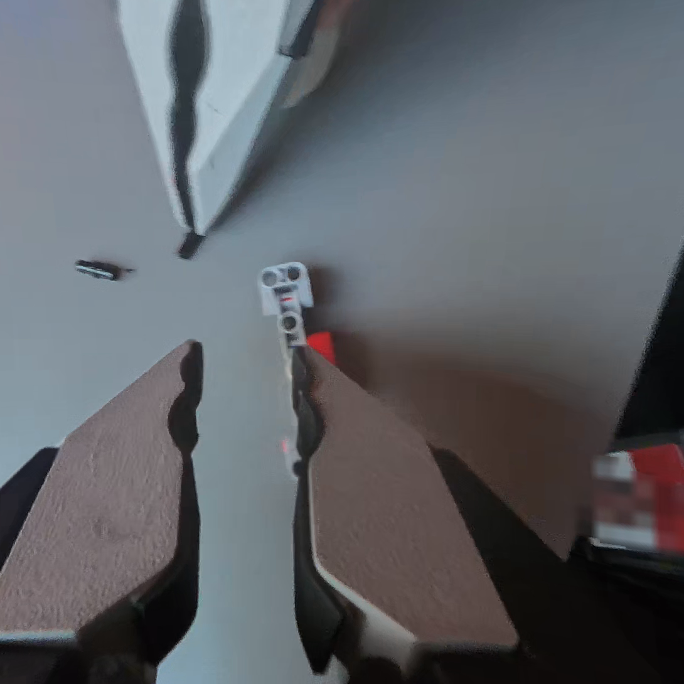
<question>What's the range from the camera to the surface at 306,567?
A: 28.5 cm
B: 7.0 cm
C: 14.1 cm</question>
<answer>B: 7.0 cm</answer>
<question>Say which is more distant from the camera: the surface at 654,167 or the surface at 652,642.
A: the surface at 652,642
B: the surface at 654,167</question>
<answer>A: the surface at 652,642</answer>
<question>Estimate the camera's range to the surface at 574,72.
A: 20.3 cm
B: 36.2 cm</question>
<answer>A: 20.3 cm</answer>
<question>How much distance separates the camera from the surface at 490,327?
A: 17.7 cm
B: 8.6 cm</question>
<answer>A: 17.7 cm</answer>
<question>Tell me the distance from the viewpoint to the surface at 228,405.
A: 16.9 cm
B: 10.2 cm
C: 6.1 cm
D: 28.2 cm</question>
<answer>A: 16.9 cm</answer>
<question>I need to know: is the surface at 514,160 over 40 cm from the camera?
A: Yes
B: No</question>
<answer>B: No</answer>
